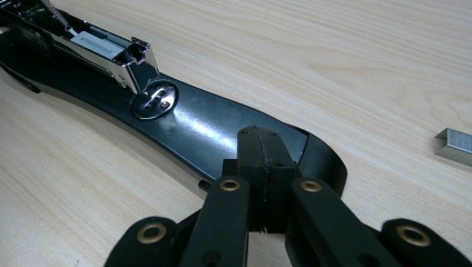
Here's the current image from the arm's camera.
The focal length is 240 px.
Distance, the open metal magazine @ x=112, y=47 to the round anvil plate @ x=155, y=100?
~1.3 in

